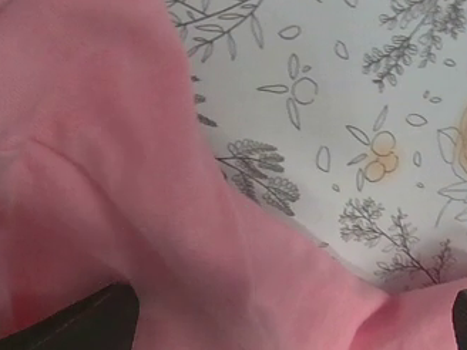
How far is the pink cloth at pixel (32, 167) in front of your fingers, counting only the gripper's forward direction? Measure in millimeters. 11 millimeters.
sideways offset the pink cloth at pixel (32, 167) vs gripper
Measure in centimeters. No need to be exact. Left 6 centimeters.
